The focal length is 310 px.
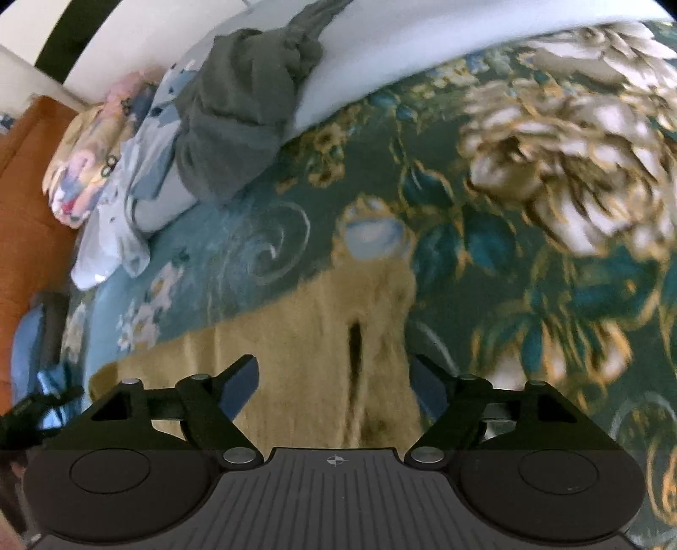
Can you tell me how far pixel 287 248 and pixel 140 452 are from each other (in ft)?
0.81

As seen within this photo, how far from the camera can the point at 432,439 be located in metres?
0.06

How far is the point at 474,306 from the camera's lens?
18.2cm

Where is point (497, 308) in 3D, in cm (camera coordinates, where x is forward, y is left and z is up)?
(17.3, -9.8, -1.1)

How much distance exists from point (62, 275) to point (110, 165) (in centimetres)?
47.6

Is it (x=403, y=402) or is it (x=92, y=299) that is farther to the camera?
(x=92, y=299)

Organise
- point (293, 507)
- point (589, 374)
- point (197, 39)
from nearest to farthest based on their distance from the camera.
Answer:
point (293, 507), point (589, 374), point (197, 39)

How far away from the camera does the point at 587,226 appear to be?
15.3cm

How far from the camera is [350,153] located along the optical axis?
0.941 feet

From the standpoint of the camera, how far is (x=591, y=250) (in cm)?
14.8

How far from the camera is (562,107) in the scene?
0.18 m

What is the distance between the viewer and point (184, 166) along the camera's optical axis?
329 mm

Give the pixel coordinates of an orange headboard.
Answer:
(25, 191)

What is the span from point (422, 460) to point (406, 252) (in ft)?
0.59

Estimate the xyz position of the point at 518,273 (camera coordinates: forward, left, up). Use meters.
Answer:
(0.173, -0.113, 0.010)

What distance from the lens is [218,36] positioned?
1.096 ft

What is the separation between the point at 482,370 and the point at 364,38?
35.5 cm

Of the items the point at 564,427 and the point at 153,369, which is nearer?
the point at 564,427
